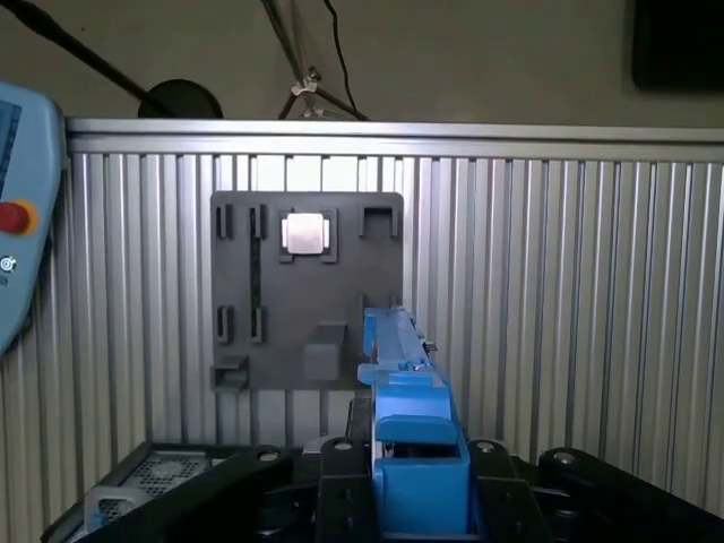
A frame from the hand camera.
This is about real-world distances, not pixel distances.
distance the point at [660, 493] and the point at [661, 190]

About 19.8 inches

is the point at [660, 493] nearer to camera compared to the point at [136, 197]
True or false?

True

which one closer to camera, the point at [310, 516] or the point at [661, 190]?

The point at [310, 516]

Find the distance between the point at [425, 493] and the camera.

About 4.0 inches

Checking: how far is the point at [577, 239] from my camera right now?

About 19.6 inches

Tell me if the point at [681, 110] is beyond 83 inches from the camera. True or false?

False

